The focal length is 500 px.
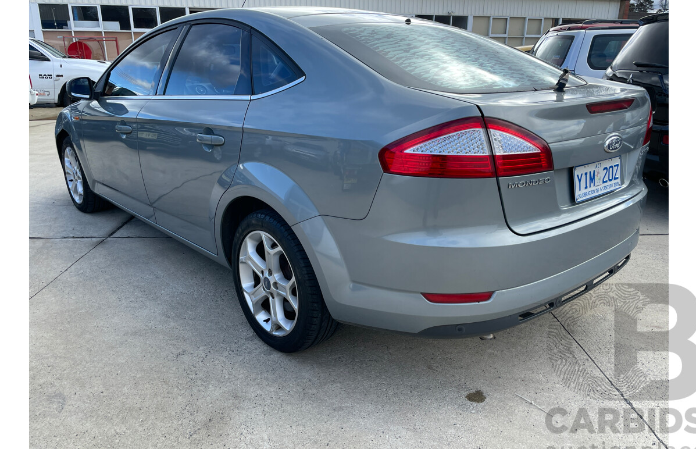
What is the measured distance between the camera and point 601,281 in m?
2.30

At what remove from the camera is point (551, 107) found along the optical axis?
1.87 metres

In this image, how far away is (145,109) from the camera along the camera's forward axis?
313 cm

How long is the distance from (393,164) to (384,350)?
3.78 ft

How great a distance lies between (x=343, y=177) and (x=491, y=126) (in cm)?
57

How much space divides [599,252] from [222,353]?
1.84m

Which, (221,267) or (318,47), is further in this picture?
(221,267)

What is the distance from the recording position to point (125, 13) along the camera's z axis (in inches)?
792

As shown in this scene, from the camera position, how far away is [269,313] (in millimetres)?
2577

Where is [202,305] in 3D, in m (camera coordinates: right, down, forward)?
(-0.88, 0.49, 3.02)

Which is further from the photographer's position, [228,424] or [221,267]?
[221,267]

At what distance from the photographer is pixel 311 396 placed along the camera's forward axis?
2.22 meters

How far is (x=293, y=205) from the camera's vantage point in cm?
212

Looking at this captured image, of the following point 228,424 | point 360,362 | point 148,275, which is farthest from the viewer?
point 148,275

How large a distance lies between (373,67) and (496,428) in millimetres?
1554

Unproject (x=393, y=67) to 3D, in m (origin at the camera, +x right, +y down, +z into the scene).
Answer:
(0.19, -0.65, 2.07)

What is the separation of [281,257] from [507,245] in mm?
1081

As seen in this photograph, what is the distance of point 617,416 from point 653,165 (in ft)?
9.47

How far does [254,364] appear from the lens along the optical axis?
2439 millimetres

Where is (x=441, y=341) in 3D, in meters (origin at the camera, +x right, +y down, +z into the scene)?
(0.50, 0.62, 2.63)

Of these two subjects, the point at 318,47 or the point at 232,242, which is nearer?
the point at 318,47

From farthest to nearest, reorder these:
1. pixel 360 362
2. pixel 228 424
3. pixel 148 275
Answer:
pixel 148 275 > pixel 360 362 > pixel 228 424

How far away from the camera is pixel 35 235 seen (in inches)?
166
